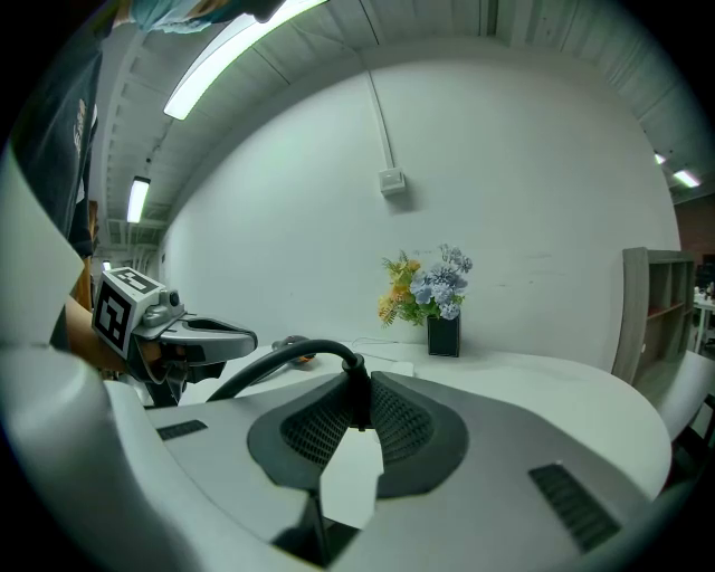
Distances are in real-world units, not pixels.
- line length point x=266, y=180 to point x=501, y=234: 117.4 cm.
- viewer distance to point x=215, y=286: 104.5 cm.
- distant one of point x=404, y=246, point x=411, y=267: Point x=404, y=246.
